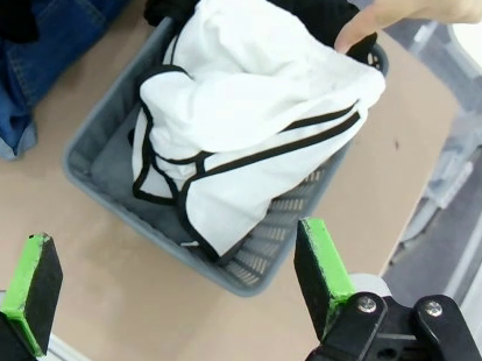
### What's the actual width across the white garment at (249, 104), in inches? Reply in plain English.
The true width of the white garment at (249, 104) is 7.2 in.

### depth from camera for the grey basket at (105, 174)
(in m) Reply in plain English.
From the lens, the grey basket at (105, 174) is about 0.483 m away.

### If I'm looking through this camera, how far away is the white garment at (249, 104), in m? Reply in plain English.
The white garment at (249, 104) sits 0.379 m from the camera.

